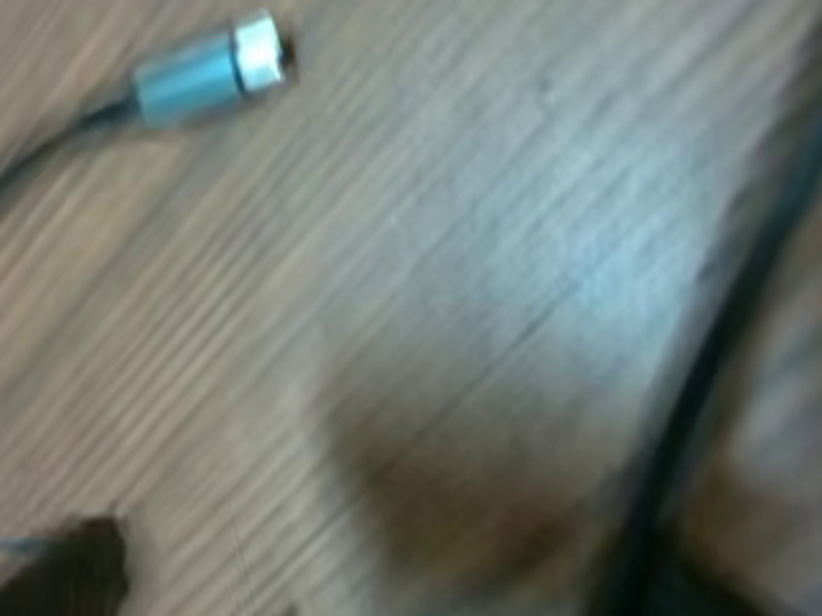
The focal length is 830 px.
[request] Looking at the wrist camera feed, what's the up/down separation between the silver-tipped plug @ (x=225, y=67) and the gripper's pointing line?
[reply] A correction of 42 millimetres up.
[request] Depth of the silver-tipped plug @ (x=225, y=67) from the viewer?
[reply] The camera is 142 millimetres from the silver-tipped plug @ (x=225, y=67).
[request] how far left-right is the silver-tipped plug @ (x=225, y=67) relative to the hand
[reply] From here, 28 millimetres to the left.
